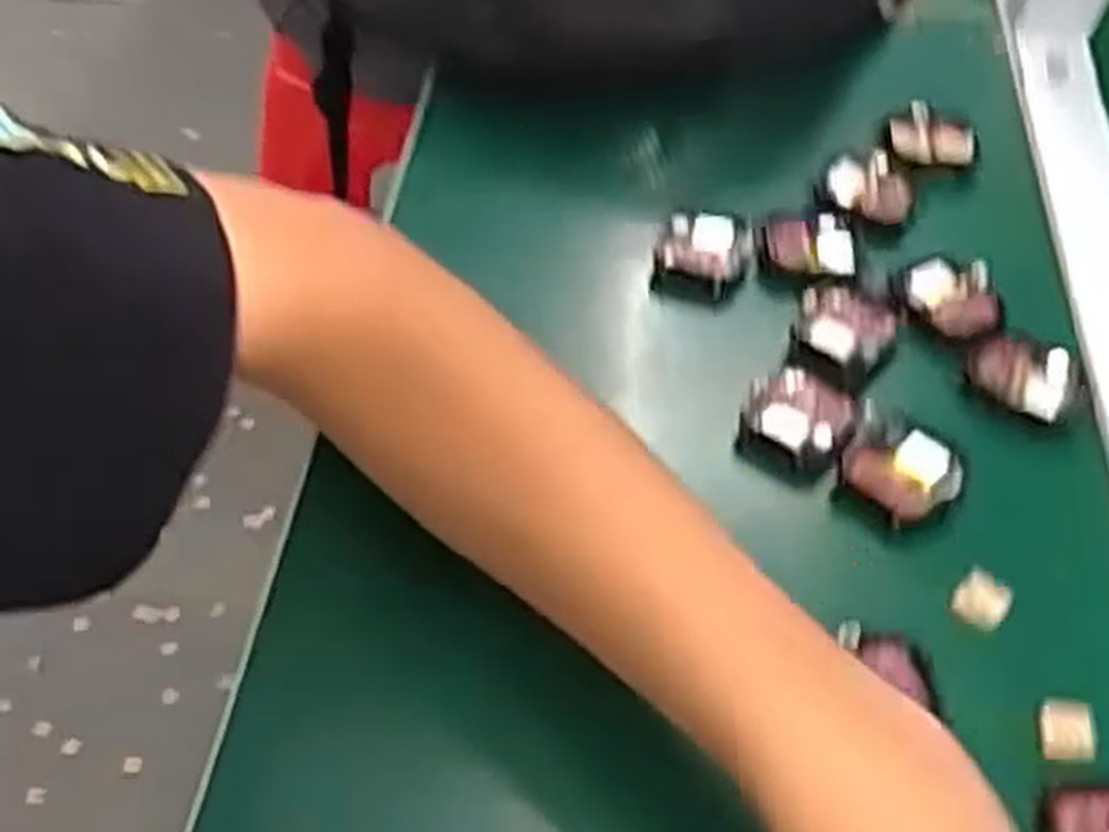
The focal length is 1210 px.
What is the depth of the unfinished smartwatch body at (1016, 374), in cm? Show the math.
Opposite edges: (967, 353), (1080, 399)
Physical size ≈ 4.8 cm
Size in the image = √((1080 − 967)² + (399 − 353)²) = 122 px
Distance = focal length × physical size / size in the image = 1210 × 4.8 / 122 = 47.6 cm
